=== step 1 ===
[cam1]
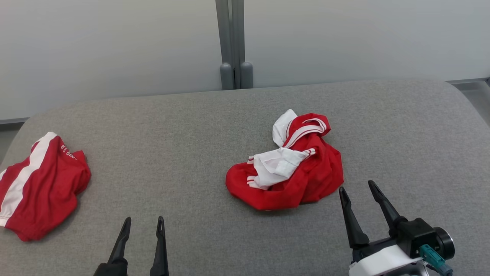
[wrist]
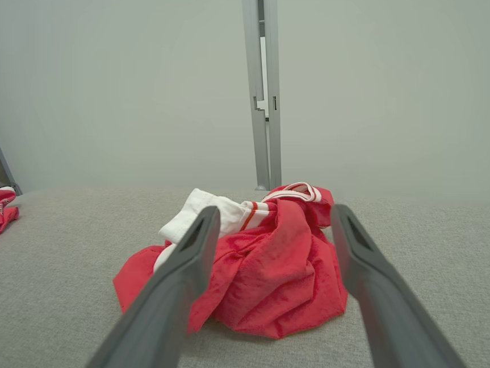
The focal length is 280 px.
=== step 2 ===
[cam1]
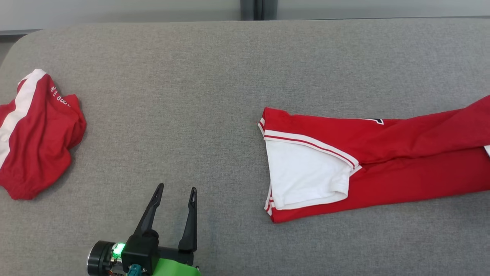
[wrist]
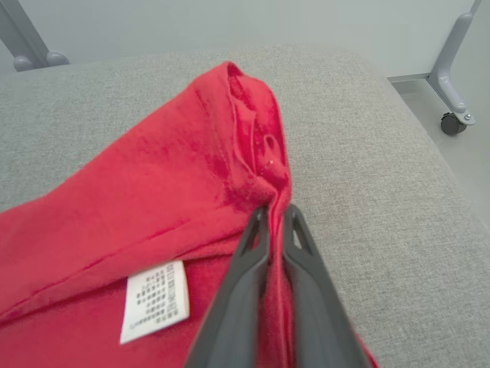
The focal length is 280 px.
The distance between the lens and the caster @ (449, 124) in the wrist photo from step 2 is 768 millimeters.
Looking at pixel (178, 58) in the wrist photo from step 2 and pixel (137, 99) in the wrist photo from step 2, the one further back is pixel (178, 58) in the wrist photo from step 2.
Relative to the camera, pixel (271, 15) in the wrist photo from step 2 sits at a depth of 598 millimeters.
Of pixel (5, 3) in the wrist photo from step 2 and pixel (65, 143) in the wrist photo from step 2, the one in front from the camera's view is pixel (65, 143) in the wrist photo from step 2.
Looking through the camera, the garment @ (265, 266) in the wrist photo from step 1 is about 220 millimeters away.
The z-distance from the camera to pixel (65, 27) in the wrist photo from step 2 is 573 millimeters.
